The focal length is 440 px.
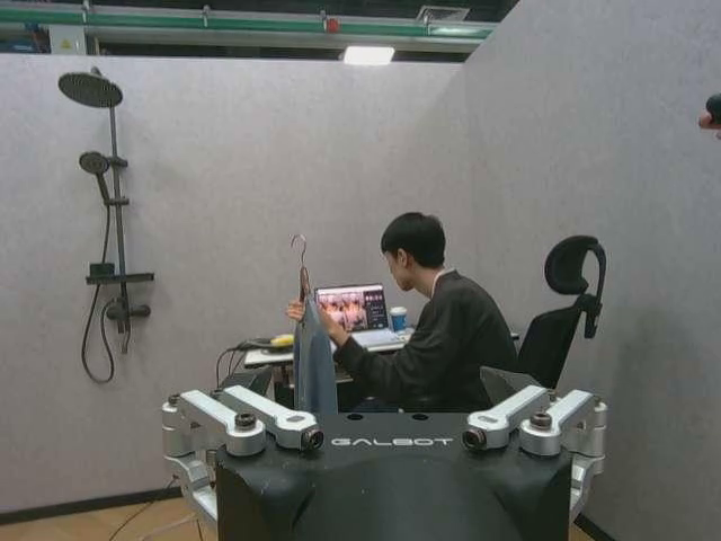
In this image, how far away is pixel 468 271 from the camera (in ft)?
7.919

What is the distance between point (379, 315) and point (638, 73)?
4.489 ft

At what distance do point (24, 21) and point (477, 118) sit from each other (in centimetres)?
368.4

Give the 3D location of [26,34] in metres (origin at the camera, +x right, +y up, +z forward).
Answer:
(-2.704, 1.965, 3.610)

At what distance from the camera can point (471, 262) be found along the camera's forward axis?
7.977ft

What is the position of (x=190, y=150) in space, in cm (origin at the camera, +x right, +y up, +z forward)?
(-81.1, 60.6, 216.6)

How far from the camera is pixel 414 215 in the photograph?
144.2 cm

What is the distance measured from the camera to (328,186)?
7.513 ft

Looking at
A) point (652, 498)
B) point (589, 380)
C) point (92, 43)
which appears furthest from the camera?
point (92, 43)

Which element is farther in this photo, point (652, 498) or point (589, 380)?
point (589, 380)

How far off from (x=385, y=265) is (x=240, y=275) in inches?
29.31

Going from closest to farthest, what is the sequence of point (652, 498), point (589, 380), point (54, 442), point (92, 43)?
1. point (652, 498)
2. point (589, 380)
3. point (54, 442)
4. point (92, 43)

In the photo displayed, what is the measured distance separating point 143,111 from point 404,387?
6.036ft

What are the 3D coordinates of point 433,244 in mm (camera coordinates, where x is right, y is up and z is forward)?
(244, 94, 1402)

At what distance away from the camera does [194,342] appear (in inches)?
85.41

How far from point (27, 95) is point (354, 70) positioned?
155.1cm

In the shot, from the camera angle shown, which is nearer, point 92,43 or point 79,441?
point 79,441

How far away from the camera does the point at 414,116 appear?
2.372m

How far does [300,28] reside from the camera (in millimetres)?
3832

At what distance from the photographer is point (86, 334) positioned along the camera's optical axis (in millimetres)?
2078

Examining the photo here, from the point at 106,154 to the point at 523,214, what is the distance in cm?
196.3

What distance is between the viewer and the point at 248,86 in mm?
2216

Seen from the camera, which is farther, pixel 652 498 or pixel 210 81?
pixel 210 81
